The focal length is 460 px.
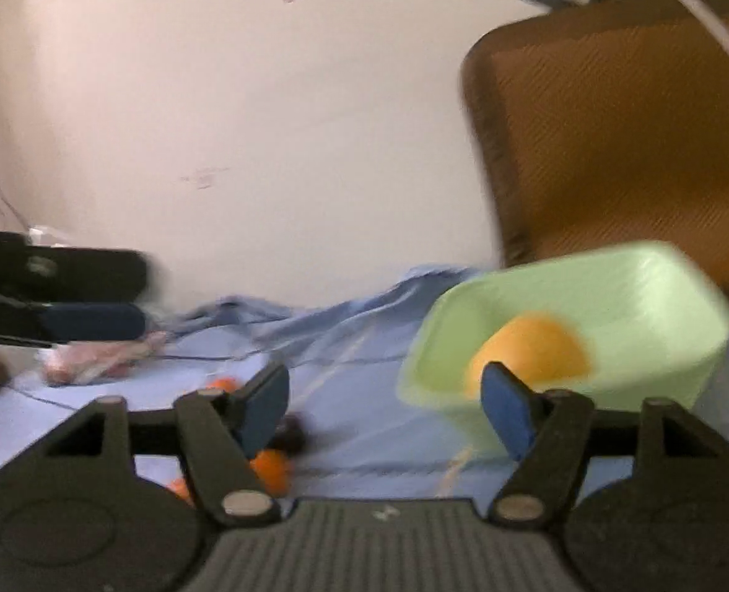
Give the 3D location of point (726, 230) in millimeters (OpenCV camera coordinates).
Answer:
(343, -56, 336)

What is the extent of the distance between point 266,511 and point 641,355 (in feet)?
0.915

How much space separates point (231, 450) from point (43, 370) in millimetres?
691

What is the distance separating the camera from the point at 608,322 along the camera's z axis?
1.027 ft

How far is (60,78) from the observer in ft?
1.996

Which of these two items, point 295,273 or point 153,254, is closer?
point 295,273

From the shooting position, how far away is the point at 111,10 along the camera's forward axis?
1.729 feet

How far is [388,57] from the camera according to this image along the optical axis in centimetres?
43.0

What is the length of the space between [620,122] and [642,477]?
39.5 centimetres

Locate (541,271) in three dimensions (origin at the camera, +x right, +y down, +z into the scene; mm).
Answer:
(133, -17, 331)

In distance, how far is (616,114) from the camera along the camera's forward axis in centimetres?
34.9

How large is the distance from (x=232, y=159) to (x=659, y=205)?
485 millimetres

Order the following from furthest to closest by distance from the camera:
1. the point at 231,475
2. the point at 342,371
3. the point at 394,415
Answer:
the point at 342,371 → the point at 394,415 → the point at 231,475

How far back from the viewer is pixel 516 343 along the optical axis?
0.689ft

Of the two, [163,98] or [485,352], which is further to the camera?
[163,98]

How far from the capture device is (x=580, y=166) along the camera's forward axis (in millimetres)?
382

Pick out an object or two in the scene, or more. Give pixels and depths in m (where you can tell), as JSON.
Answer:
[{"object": "wrapped packet", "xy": [103, 360], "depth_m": 0.557}, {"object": "white cable", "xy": [704, 20]}, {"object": "brown chair", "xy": [642, 143], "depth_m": 0.351}, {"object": "dark fruit", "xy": [292, 435], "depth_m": 0.286}, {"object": "bowl", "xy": [642, 298], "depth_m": 0.293}]

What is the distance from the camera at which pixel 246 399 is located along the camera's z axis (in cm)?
10.0
